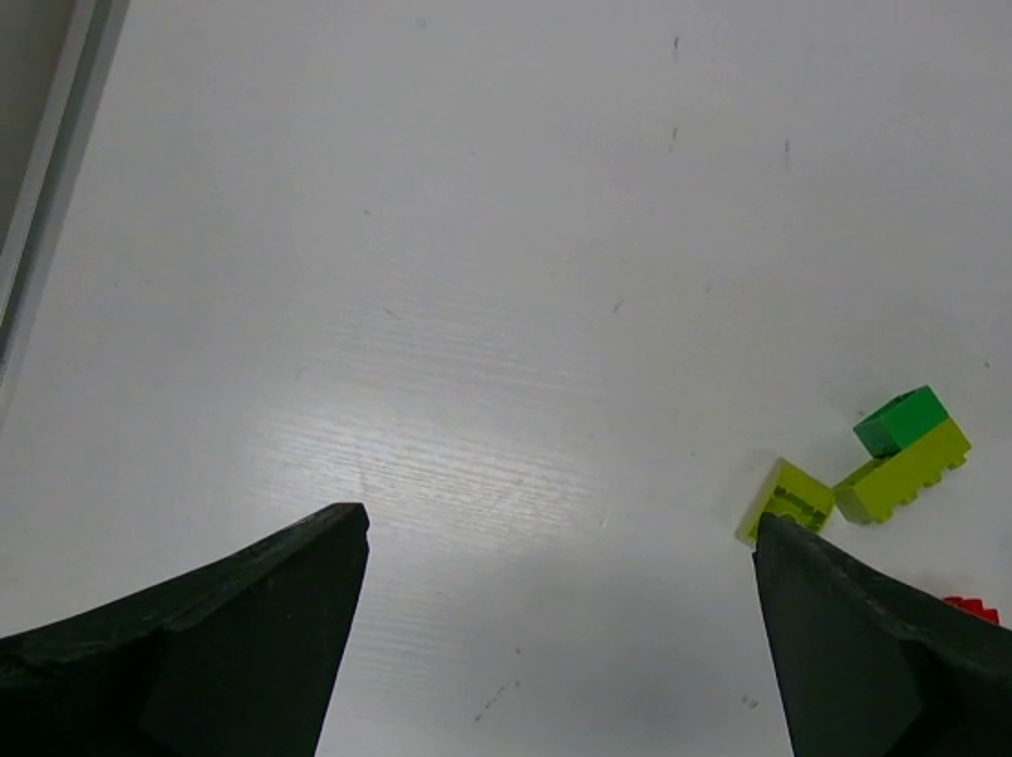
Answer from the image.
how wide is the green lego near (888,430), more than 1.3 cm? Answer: Yep.
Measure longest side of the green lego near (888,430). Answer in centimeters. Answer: 4.1 cm.
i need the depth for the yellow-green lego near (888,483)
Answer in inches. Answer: 13.6 in.
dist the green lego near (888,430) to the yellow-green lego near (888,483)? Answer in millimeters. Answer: 26 mm.
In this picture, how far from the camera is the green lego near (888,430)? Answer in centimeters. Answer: 35.1 cm.
